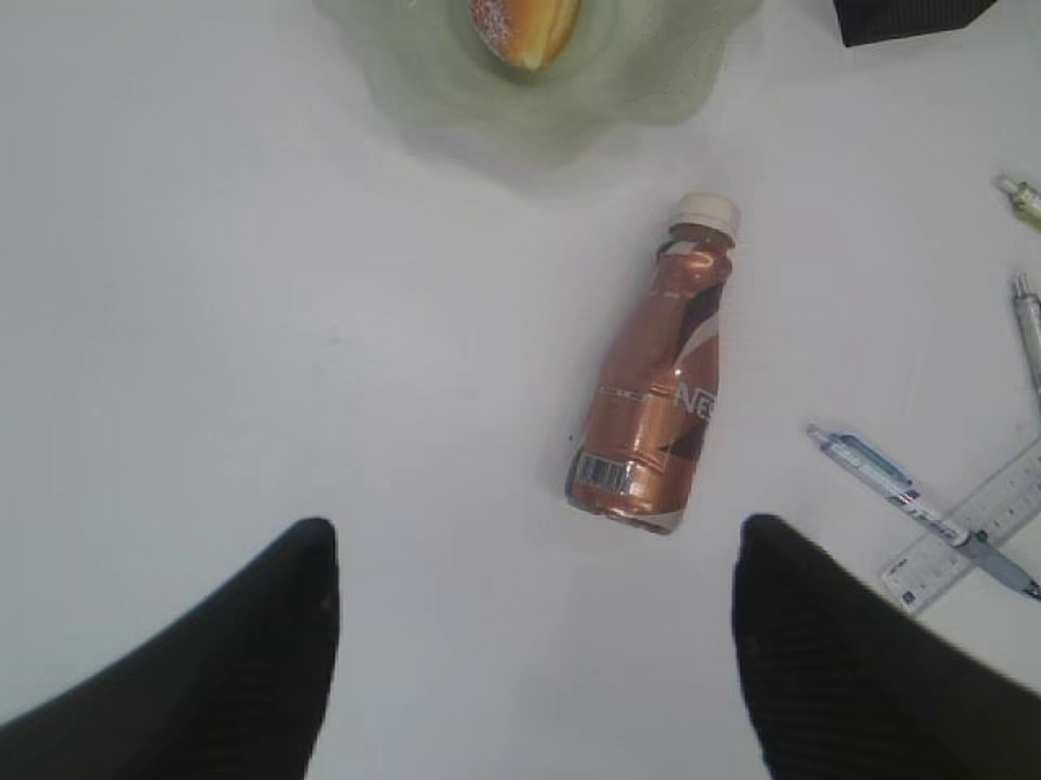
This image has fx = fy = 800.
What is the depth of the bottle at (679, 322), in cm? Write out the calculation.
Actual span: about 16.2 cm
Edges: (618, 519), (719, 196)
Span in the image = sqrt((719 - 618)^2 + (519 - 196)^2) = 338 px
Depth = focal length * actual span / span in the image = 800 * 16.2 / 338 = 38.3 cm
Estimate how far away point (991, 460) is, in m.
0.421
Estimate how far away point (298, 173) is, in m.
0.424
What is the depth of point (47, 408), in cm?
40.9
